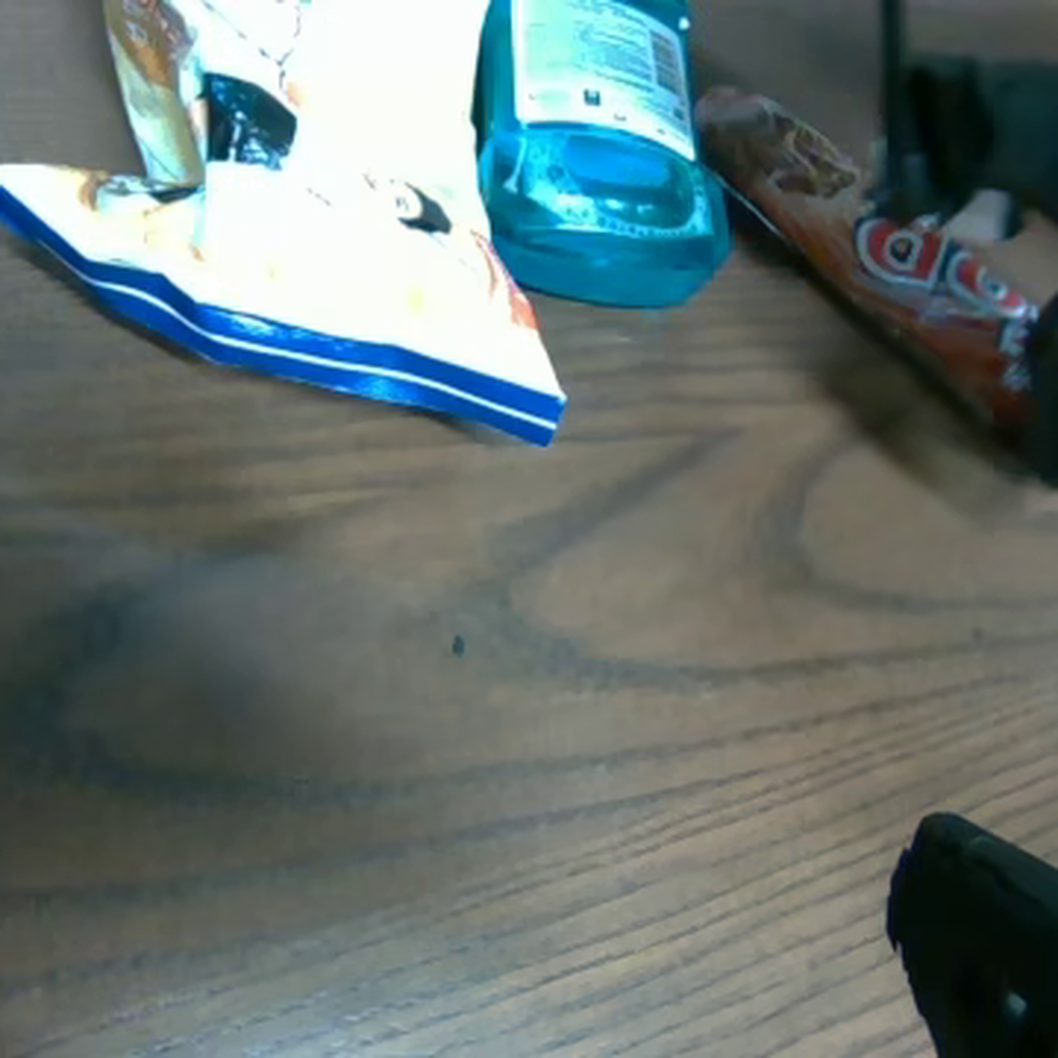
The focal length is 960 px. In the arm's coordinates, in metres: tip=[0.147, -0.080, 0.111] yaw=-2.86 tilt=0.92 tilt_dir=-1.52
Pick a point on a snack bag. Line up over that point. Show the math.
Snack bag: at (289, 251)
Spot straight below the gripper: (266, 923)
Gap right in the image ~ -0.013 m (as if seen from straight overhead; perspective puts the point's pixel right of the landing spot)
Gap up in the image ~ 0.139 m
Image right, in the arm's axes = (cos(yaw), sin(yaw)) = (cos(-2.86), sin(-2.86)) = (-0.961, -0.278)
Image up, in the arm's axes = (-sin(yaw), cos(yaw)) = (0.278, -0.961)
Move = gap right * image right + gap up * image up = -0.013 * (-0.961, -0.278) + 0.139 * (0.278, -0.961) = (0.051, -0.130) m
New position = tip + move = (0.147, -0.080) + (0.051, -0.130) = (0.198, -0.210) m
Length of the move = sqrt(0.051**2 + (-0.130)**2) = 0.140 m
Already lined up (within 0.02 m)? 0.140 >= 0.02, so no
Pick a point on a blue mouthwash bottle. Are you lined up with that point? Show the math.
Blue mouthwash bottle: at (601, 195)
Spot straight below the gripper: (266, 923)
Gap right in the image ~ 0.073 m
Gap up in the image ~ 0.188 m
Image right, in the arm's axes = (cos(yaw), sin(yaw)) = (cos(-2.86), sin(-2.86)) = (-0.961, -0.278)
Image up, in the arm's axes = (-sin(yaw), cos(yaw)) = (0.278, -0.961)
Move = gap right * image right + gap up * image up = 0.073 * (-0.961, -0.278) + 0.188 * (0.278, -0.961) = (-0.018, -0.201) m
New position = tip + move = (0.147, -0.080) + (-0.018, -0.201) = (0.129, -0.281) m
Length of the move = sqrt((-0.018)**2 + (-0.201)**2) = 0.202 m
Lined up (within 0.02 m)? 0.202 >= 0.02, so no
